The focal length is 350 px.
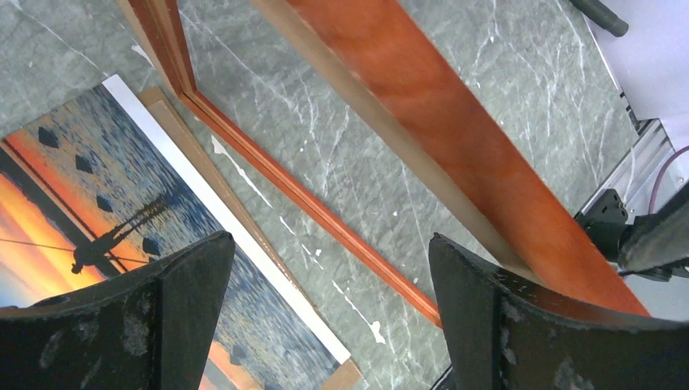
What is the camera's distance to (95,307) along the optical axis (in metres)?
0.07

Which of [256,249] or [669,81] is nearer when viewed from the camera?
[256,249]

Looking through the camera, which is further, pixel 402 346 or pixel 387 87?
pixel 402 346

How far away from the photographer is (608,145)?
1.998 feet

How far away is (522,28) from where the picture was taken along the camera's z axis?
53.2cm

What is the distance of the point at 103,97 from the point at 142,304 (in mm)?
334

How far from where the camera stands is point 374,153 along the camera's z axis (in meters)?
0.44

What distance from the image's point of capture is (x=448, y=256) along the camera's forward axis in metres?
0.12

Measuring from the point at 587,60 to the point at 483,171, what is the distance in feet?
2.12

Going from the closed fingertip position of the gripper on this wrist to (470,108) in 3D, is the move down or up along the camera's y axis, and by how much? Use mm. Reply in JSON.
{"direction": "up", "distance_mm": 43}

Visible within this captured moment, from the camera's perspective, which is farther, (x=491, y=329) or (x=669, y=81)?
(x=669, y=81)

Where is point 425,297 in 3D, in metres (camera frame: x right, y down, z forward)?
(0.110, 0.135, 0.472)

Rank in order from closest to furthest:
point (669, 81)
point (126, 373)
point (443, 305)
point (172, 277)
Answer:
point (126, 373)
point (172, 277)
point (443, 305)
point (669, 81)

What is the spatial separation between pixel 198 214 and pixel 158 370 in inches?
11.60

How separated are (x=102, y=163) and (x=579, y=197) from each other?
0.68 m

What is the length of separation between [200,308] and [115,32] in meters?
0.35

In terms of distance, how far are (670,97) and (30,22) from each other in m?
0.92

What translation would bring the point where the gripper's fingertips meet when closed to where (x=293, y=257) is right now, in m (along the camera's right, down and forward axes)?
(-0.052, 0.053, 0.258)

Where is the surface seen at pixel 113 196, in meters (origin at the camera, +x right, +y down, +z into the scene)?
(-0.223, -0.001, 0.336)

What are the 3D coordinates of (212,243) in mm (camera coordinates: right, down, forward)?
(-47, 17, 126)

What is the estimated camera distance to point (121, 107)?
339mm

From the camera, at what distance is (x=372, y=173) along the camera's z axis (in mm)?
442

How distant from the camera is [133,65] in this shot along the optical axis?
345 mm

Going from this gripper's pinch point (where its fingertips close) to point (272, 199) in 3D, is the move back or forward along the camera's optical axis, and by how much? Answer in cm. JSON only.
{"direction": "forward", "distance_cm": 24.9}

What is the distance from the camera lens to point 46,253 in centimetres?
31.7

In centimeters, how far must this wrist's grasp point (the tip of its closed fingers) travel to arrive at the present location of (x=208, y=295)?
5.2

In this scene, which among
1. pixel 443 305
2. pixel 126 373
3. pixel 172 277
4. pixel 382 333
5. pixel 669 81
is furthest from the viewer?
pixel 669 81
